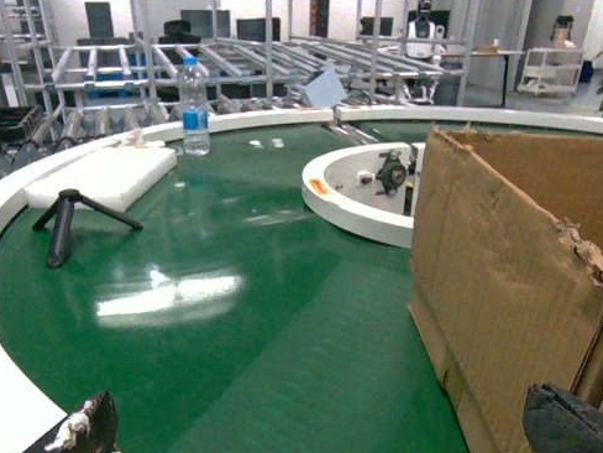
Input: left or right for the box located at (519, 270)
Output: right
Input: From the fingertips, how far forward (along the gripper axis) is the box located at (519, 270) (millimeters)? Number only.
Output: 182
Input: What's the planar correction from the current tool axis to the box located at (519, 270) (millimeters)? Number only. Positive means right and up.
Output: 131, -66
